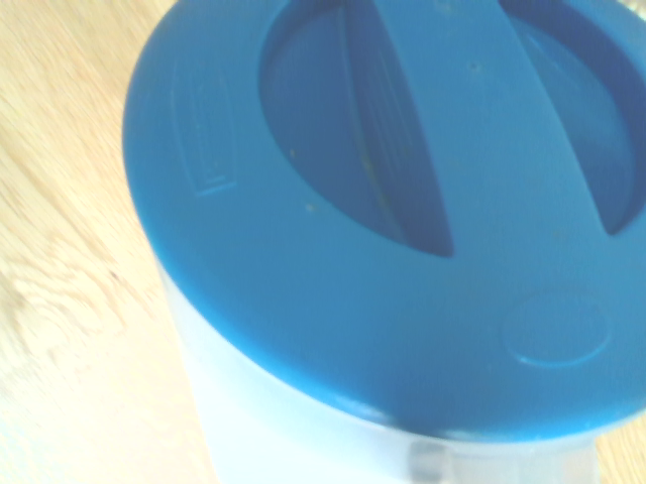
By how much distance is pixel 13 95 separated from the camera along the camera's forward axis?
298mm

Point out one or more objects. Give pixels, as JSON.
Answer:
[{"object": "blue lid", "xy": [404, 193]}]

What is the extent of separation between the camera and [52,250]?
32.3 cm

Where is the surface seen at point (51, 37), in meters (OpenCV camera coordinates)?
(-0.130, -0.095, 0.294)

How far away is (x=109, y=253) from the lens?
0.327m

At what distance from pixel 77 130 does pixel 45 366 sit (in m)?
0.132

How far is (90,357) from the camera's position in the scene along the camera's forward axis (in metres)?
0.342

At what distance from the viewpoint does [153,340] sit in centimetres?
34.4

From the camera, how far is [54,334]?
0.335 metres

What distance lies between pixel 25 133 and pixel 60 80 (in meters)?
0.032

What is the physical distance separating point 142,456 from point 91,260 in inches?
4.91

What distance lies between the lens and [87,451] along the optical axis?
1.177 ft

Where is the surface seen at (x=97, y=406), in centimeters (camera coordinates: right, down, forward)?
(-12.9, 9.7, 35.1)

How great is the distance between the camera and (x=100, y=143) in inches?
12.33

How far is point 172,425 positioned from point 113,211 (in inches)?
5.23
